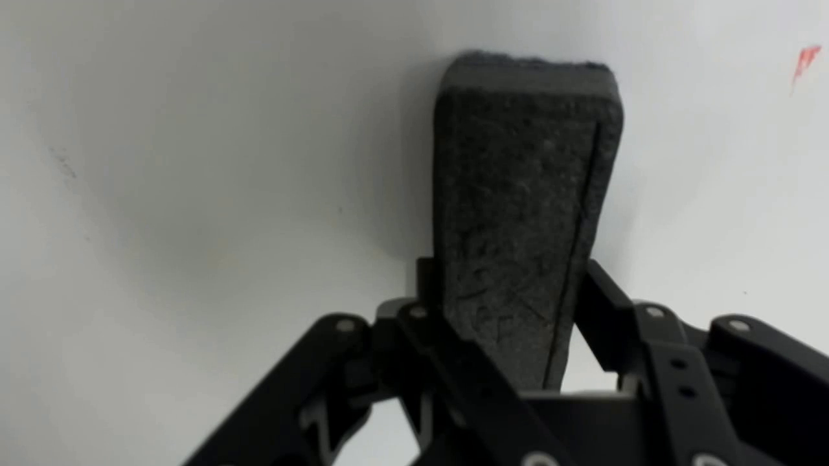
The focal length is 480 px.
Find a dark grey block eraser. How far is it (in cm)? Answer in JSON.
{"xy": [528, 112], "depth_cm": 12.6}
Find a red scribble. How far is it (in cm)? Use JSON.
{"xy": [804, 66], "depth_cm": 13.2}
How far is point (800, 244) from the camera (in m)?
0.160
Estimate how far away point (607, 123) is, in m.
0.125
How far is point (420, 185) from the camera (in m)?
0.165
